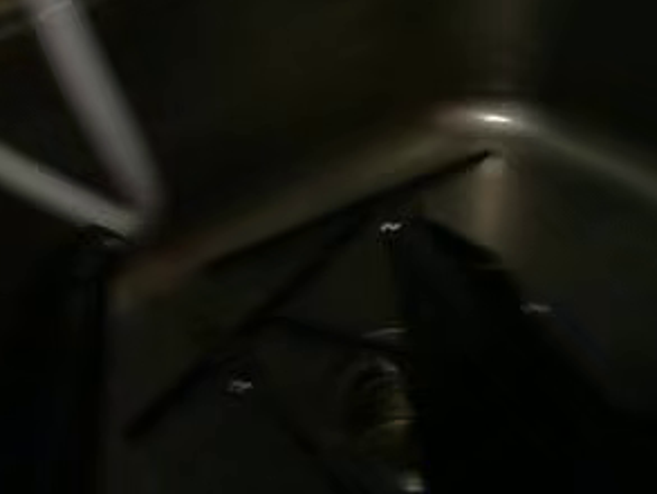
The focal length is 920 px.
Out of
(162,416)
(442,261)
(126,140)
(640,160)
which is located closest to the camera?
(442,261)

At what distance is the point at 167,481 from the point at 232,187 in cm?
19.1

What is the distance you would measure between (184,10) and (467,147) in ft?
0.821

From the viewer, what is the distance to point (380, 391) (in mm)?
516

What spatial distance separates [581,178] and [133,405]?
1.066ft

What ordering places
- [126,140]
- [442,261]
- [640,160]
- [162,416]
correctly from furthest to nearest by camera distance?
[640,160], [162,416], [126,140], [442,261]

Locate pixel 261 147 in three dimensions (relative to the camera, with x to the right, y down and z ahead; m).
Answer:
(-0.043, -0.063, 0.584)

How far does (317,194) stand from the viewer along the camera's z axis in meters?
0.619

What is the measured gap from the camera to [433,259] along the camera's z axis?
9.7 centimetres

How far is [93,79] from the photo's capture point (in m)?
0.300

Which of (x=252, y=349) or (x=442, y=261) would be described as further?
(x=252, y=349)

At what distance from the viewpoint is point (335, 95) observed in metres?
0.607

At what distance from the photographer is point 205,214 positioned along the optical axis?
1.889ft

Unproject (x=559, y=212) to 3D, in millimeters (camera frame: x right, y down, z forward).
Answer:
(146, -24, 622)

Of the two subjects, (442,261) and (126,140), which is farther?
(126,140)

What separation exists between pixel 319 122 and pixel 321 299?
0.121 m

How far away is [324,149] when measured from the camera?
622mm

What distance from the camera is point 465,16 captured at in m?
0.630

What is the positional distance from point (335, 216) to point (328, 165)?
0.119 ft

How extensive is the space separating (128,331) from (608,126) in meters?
0.334

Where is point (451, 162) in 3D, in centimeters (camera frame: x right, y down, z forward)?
(8.4, -5.9, 65.7)

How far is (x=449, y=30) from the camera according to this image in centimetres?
63.3
